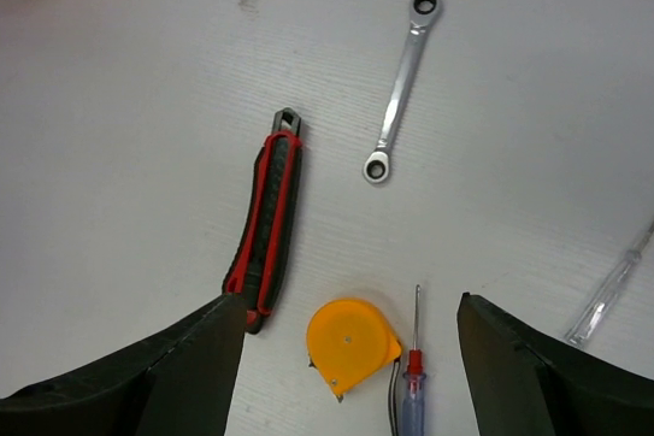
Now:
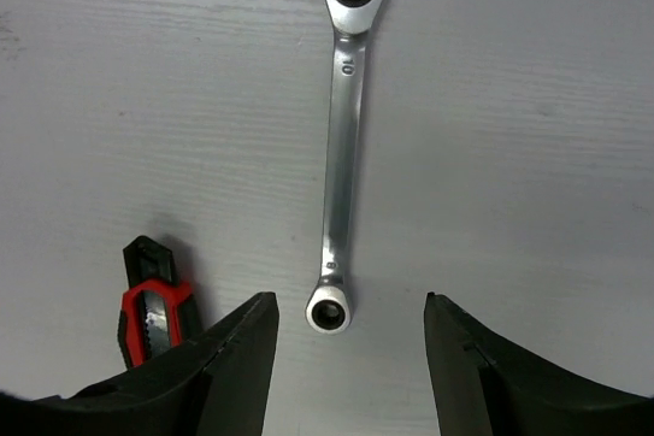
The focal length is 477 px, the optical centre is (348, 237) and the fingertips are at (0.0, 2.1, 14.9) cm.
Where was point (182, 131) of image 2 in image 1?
[322, 65]
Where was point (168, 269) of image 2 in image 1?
[295, 128]
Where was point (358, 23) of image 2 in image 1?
[423, 21]
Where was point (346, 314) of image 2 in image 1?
[386, 173]
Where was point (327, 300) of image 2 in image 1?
[377, 161]
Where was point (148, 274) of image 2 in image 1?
[285, 128]
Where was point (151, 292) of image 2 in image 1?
[282, 137]
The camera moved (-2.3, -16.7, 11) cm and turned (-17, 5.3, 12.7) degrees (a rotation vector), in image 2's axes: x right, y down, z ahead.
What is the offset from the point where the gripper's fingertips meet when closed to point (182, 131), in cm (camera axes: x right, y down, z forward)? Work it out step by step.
In image 1: (322, 65)
Lens distortion: small
With the camera's turn undone = (322, 65) rotated by (17, -5.3, -12.7) degrees = (207, -105)
Shift in y = -105 − 131 = -236 px
Pixels from centre = -105 − 237 = -342 px
Depth = (focal length × move down − pixels from centre × move ahead) ÷ shift = (477 × (-16.7) − (-342) × 11) ÷ (-236) = (-7965.9 − (-3762)) ÷ (-236) = -4203.9 ÷ (-236) = 17.8 cm
Right of the camera = (x − centre x) × depth ÷ focal length = (182 − 348) × 17.8 ÷ 477 = -6.2 cm
Down from the camera = (y − centre y) × depth ÷ focal length = (131 − 237) × 17.8 ÷ 477 = -4.0 cm
From the fingertips = (right, down, depth) − fingertips = (-6.2, -4.0, 17.8) − (0.0, 2.1, 14.9) = (-6.2, -6.1, 2.9) cm
Is that point where the fingertips would close? no
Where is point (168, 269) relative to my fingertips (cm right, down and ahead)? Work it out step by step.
In image 1: (295, 128)
Lens distortion: small
With the camera's turn undone = (295, 128) rotated by (17, -5.3, -12.7) degrees = (197, -17)
Shift in y = -17 − 269 = -286 px
Pixels from centre = -17 − 237 = -254 px
Depth = (focal length × move down − pixels from centre × move ahead) ÷ shift = (477 × (-16.7) − (-254) × 11) ÷ (-286) = (-7965.9 − (-2794)) ÷ (-286) = -5171.9 ÷ (-286) = 18.1 cm
Right of the camera = (x − centre x) × depth ÷ focal length = (168 − 348) × 18.1 ÷ 477 = -6.8 cm
Down from the camera = (y − centre y) × depth ÷ focal length = (269 − 237) × 18.1 ÷ 477 = 1.2 cm
From the fingertips = (right, down, depth) − fingertips = (-6.8, 1.2, 18.1) − (0.0, 2.1, 14.9) = (-6.8, -0.9, 3.2) cm
Is that point where the fingertips would close? no
